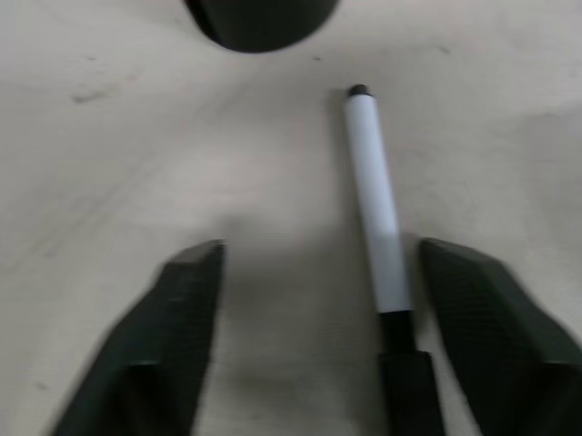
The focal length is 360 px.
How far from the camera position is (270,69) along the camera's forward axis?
0.441 ft

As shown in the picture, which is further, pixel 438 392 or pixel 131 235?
pixel 131 235

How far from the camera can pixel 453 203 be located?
109mm

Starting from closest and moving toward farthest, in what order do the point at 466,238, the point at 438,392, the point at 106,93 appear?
the point at 438,392
the point at 466,238
the point at 106,93

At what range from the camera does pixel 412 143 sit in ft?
0.383

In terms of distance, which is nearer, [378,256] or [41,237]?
[378,256]

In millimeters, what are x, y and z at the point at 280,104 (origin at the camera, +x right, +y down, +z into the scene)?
(-4, -41, 128)

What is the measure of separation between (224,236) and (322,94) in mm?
61

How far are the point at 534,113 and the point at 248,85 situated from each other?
9.8cm

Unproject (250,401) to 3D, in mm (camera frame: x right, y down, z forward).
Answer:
(-11, 48, 94)

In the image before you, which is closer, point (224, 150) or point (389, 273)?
point (389, 273)

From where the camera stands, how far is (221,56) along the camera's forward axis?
5.48 inches

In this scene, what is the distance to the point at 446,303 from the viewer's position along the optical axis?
8.6cm

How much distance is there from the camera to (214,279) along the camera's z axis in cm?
9.2

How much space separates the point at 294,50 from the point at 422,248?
0.292ft

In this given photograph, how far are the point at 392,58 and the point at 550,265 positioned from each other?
0.281ft

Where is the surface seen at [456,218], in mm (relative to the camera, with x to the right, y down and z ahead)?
(50, -1, 108)

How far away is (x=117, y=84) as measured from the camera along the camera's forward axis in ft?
0.460

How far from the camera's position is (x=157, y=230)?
0.388ft

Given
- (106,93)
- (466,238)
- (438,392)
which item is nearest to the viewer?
(438,392)

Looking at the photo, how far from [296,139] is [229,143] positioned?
0.024 m

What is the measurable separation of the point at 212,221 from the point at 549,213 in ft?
0.338

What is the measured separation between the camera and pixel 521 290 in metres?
0.069
